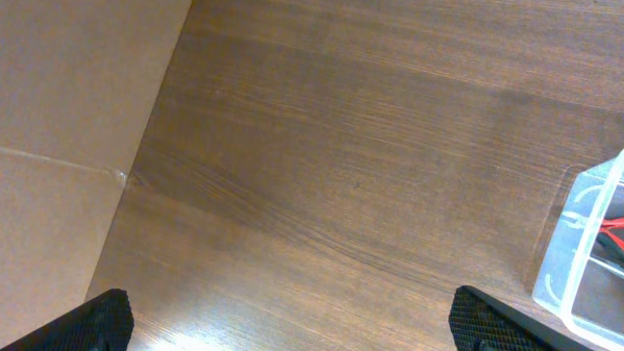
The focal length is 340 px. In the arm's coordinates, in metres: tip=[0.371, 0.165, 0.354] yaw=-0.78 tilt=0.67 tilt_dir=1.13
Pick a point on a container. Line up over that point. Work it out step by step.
Container: at (580, 267)
Where the gripper would land: (363, 257)
Offset right in the image ~ 0.199 m
Offset up in the image ~ -0.003 m
Image right, in the arm's axes = (cos(yaw), sin(yaw)) = (cos(-0.78), sin(-0.78)) = (0.711, -0.703)
Image up, in the arm's axes = (-sin(yaw), cos(yaw)) = (0.703, 0.711)
Move = offset right * image right + offset up * image up = 0.199 * (0.711, -0.703) + (-0.003) * (0.703, 0.711) = (0.139, -0.142) m
Goal = tip + move = (0.371, 0.165) + (0.139, -0.142) = (0.510, 0.023) m
Length of the move = sqrt(0.139**2 + (-0.142)**2) = 0.199 m
Lined up before the move (within 0.02 m)? 0.199 >= 0.02, so no
